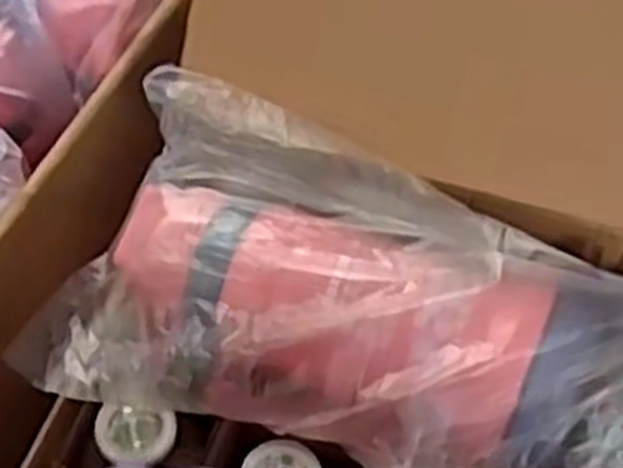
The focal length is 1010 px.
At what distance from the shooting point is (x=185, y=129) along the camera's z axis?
0.684 metres

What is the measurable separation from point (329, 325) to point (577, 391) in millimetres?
143

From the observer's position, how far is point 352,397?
0.567 m

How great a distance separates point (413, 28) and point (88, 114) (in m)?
0.240

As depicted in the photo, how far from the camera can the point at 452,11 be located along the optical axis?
0.725 meters

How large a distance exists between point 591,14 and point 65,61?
0.396 metres

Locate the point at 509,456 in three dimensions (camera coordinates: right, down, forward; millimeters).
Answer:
(109, 122, 558)

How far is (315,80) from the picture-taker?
728 mm

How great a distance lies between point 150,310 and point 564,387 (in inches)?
10.10

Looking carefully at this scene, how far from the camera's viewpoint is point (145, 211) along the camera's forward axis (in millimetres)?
655

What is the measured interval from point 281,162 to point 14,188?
0.611ft

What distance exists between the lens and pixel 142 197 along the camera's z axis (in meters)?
0.660

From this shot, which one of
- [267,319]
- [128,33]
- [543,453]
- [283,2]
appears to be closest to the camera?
[543,453]

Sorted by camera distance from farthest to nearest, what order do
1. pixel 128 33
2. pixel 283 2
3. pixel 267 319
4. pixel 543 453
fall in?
pixel 128 33 → pixel 283 2 → pixel 267 319 → pixel 543 453

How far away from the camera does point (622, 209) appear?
0.748 m

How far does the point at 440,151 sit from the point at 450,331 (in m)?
0.202

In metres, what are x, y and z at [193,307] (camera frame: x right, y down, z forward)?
(-0.074, 0.046, 0.626)

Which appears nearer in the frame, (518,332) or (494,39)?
(518,332)

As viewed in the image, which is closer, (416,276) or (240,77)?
(416,276)

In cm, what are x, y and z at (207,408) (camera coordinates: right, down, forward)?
(-6.4, 10.7, 61.8)

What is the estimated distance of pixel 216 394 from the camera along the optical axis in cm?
61.2

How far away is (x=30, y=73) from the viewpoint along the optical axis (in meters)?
0.798
